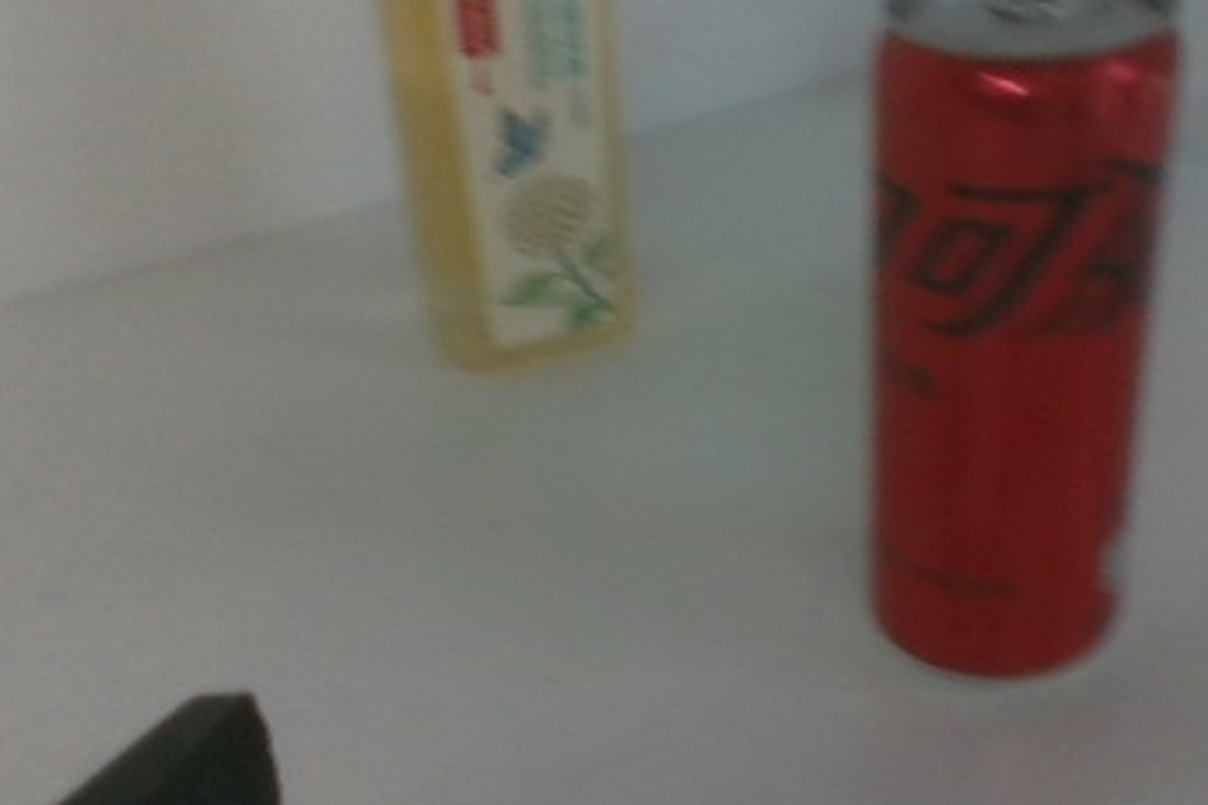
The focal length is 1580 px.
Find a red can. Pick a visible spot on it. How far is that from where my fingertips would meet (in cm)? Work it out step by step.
Where the fingertips would meet: pixel (778, 795), depth ≈ 11.9 cm
Red can: pixel (1027, 54), depth ≈ 27.1 cm
Forward = object depth - fingertip depth = 27.1 - 11.9 = 15.2 cm
Right of the fingertips ≈ 4.8 cm
Down from the fingertips ≈ -8.7 cm
Total distance = √(forward² + right² + down²) = √(15.2² + 4.8² + (-8.7)²) = 18.2 cm
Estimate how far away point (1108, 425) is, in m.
0.32
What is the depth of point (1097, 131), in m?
0.28
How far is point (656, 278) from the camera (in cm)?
56.8
